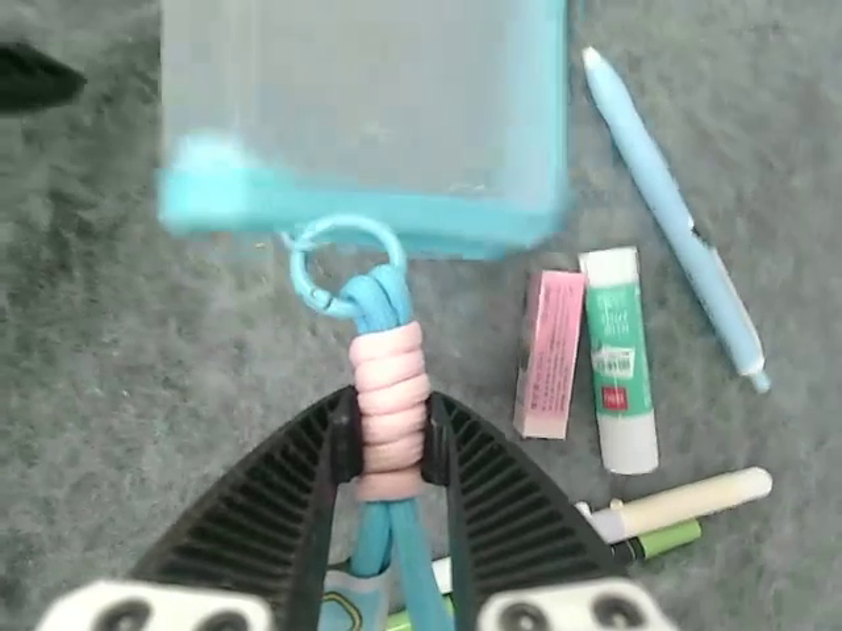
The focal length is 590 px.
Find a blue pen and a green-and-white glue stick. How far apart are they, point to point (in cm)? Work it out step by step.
Blue pen: pixel (678, 217), depth ≈ 21.8 cm
Green-and-white glue stick: pixel (619, 359), depth ≈ 21.0 cm
Difference across the image ≈ 5.7 cm
Depth difference = 21.8 - 21.0 = 0.8 cm
Straight-line distance = √(difference across the image² + depth difference²) = √(5.7² + 0.8²) = 5.8 cm
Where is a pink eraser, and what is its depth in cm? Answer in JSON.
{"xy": [551, 352], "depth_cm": 20.7}
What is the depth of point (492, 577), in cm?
8.3
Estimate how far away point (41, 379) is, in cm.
19.5
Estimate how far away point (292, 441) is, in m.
0.11
